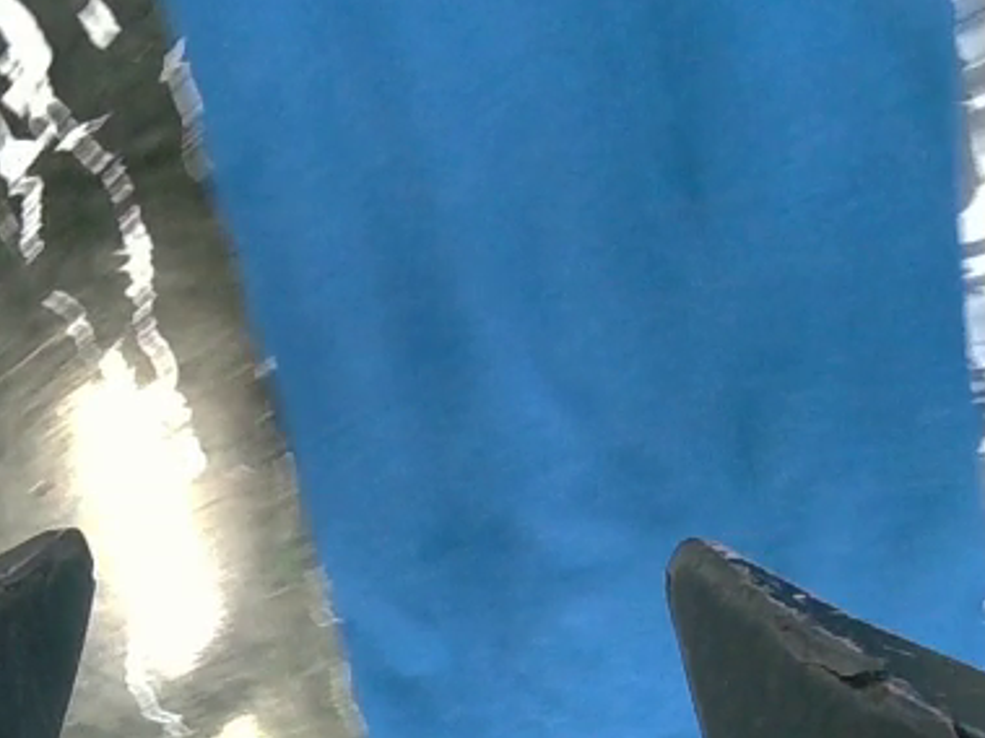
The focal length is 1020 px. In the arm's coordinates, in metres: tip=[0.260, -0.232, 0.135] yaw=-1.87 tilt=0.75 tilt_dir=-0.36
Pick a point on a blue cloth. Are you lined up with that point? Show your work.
Blue cloth: pixel (583, 120)
Where the gripper would land if lowered straight down: (356, 460)
Error right in the image: about 0.055 m
Error up in the image: about 0.087 m
Image right, in the arm's axes = (cos(yaw), sin(yaw)) = (cos(-1.87), sin(-1.87)) = (-0.295, -0.956)
Image up, in the arm's axes = (-sin(yaw), cos(yaw)) = (0.956, -0.295)
Move = error right * image right + error up * image up = 0.055 * (-0.295, -0.956) + 0.087 * (0.956, -0.295) = (0.067, -0.078) m
New position = tip + move = (0.260, -0.232) + (0.067, -0.078) = (0.327, -0.310) m
Distance to move = sqrt(0.067^2 + (-0.078)^2) = 0.103 m
Lined up (within 0.02 m)? 0.103 >= 0.02, so no
